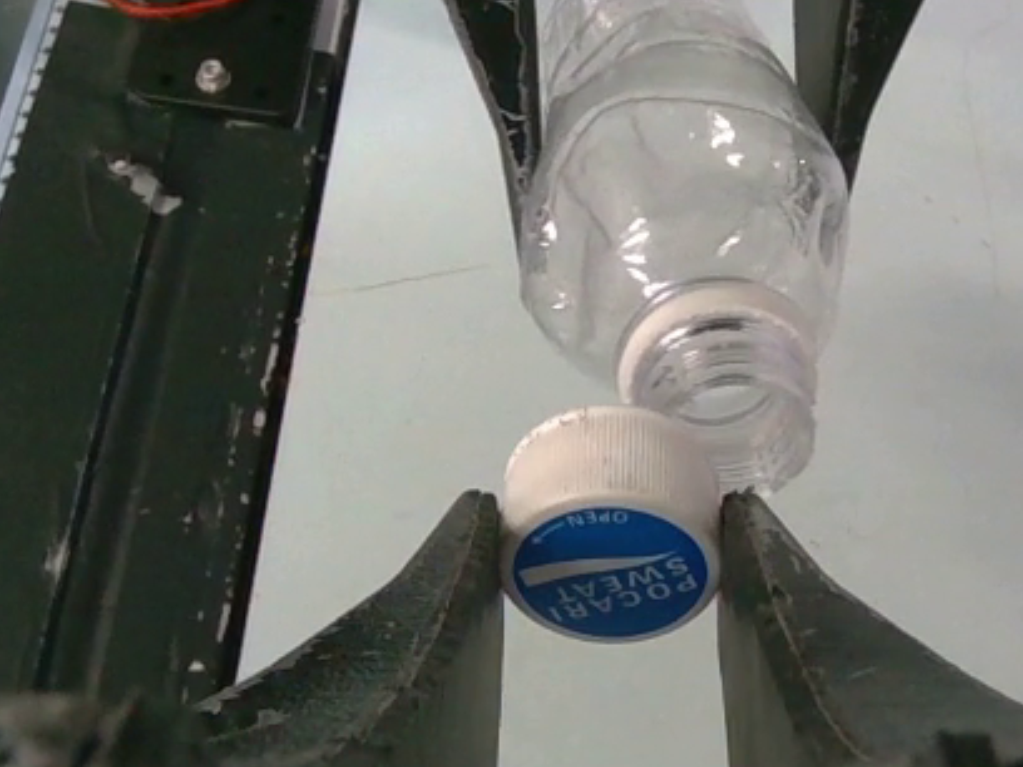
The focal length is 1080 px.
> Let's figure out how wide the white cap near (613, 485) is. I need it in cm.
2.5
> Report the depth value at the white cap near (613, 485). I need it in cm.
12.7
